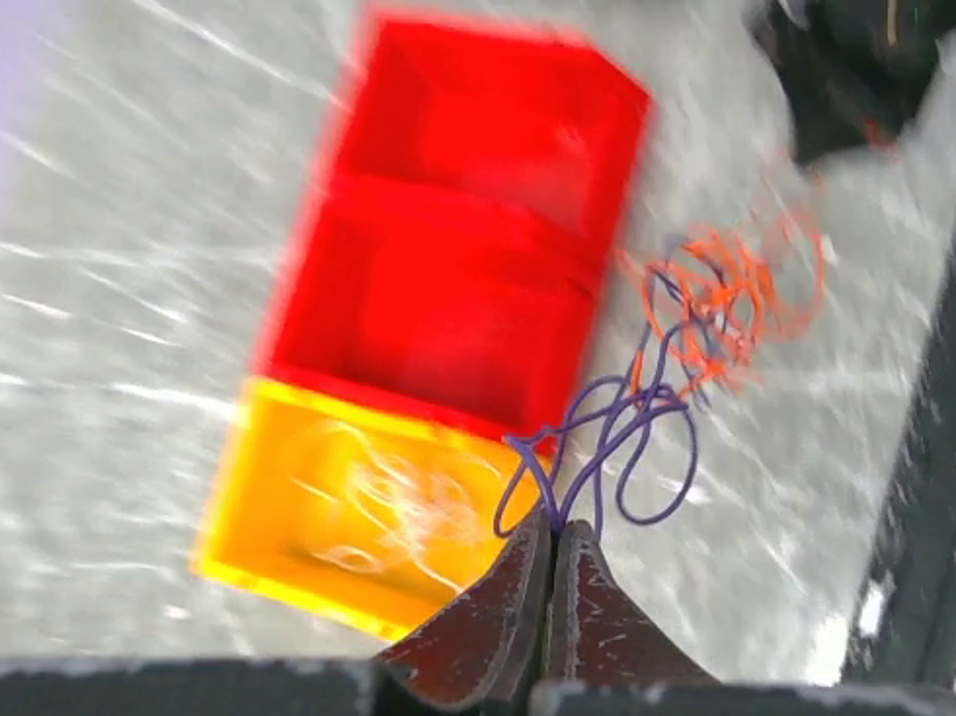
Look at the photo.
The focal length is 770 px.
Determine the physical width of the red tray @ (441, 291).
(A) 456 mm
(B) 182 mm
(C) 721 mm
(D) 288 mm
(B) 182 mm
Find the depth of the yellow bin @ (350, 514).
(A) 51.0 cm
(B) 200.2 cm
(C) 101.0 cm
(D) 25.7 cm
(A) 51.0 cm
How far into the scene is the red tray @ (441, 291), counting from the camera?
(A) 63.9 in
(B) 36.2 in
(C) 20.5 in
(C) 20.5 in
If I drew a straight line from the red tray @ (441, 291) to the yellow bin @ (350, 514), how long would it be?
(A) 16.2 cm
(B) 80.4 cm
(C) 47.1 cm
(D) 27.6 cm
(A) 16.2 cm
